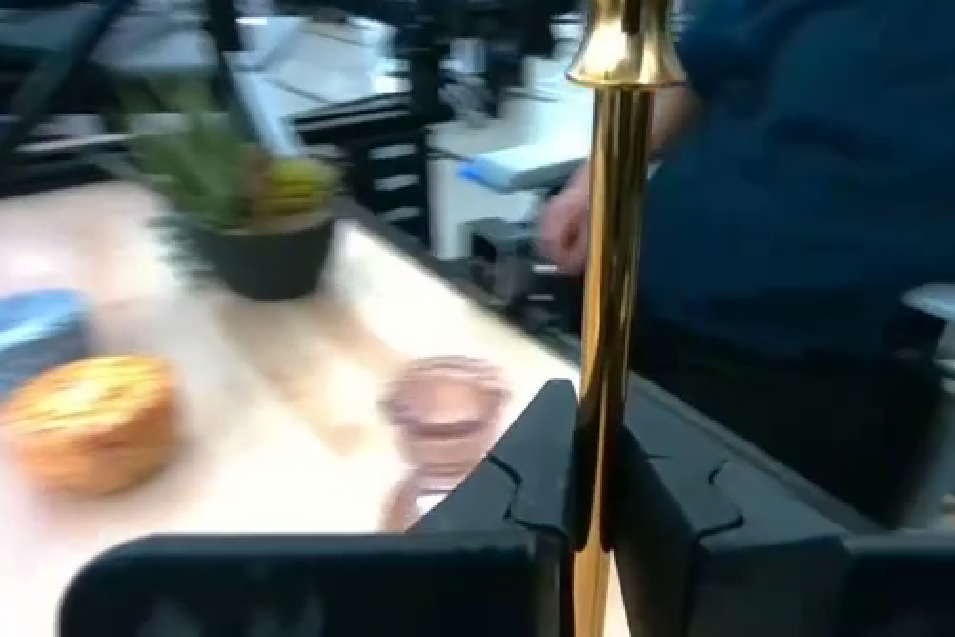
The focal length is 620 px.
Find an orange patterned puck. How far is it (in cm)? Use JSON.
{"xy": [88, 426], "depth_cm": 24.7}
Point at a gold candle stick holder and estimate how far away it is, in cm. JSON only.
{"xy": [626, 63], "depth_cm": 6.6}
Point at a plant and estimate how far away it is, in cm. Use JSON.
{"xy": [241, 189], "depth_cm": 37.1}
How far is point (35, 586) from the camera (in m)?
0.231
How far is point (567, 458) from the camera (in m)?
0.075
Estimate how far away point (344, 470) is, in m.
0.292
